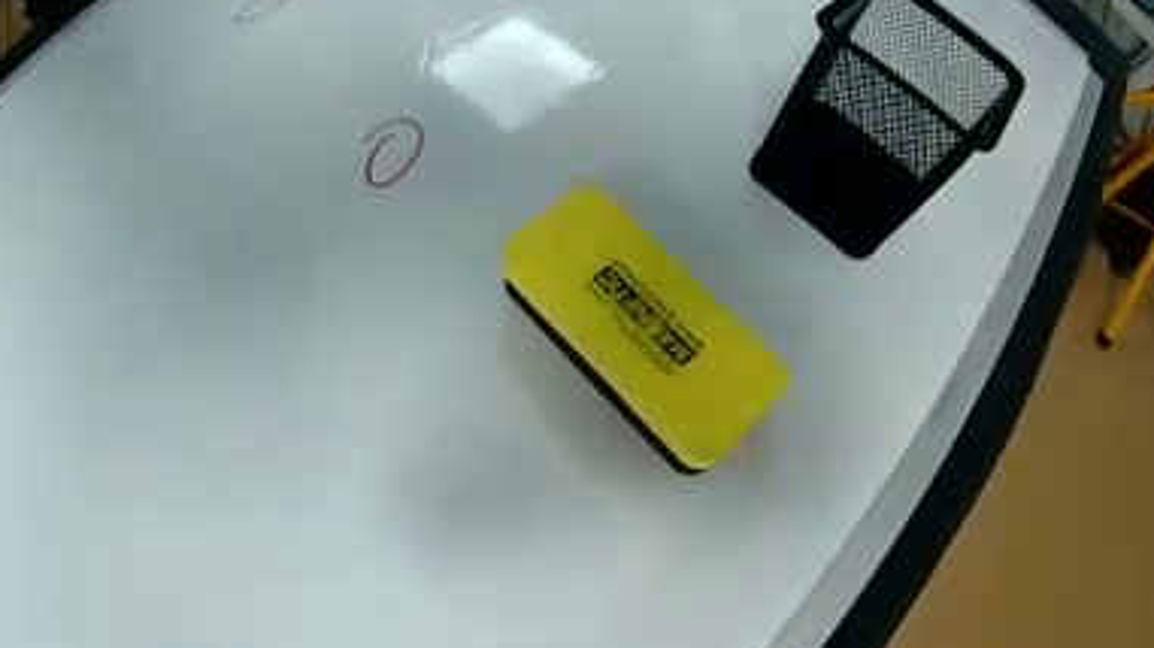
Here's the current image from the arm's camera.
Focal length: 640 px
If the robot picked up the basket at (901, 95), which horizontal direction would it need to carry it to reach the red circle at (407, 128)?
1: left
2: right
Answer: 1
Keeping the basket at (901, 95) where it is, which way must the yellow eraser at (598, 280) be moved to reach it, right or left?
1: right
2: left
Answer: 1
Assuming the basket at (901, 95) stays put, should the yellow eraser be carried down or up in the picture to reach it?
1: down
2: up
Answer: 2
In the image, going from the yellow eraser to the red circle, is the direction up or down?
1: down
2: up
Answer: 2
